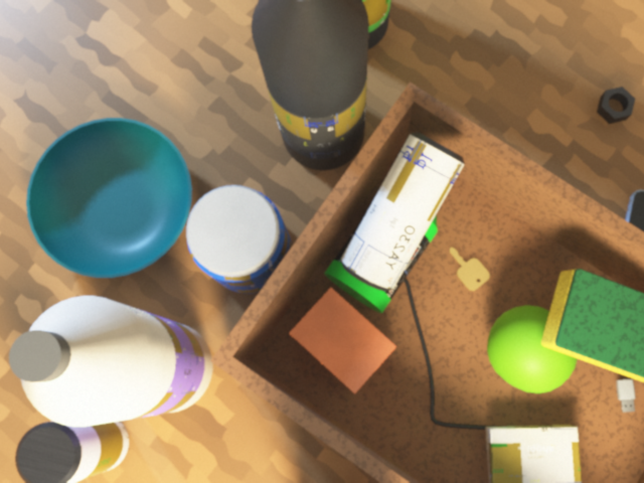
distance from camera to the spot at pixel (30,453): 0.598 m
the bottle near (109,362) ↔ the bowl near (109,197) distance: 0.327 m
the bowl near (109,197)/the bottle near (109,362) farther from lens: The bowl
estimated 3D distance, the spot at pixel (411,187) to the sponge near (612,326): 0.211 m
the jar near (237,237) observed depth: 0.647 m
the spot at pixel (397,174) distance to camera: 0.618 m
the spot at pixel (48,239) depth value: 0.740 m
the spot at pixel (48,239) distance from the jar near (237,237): 0.217 m
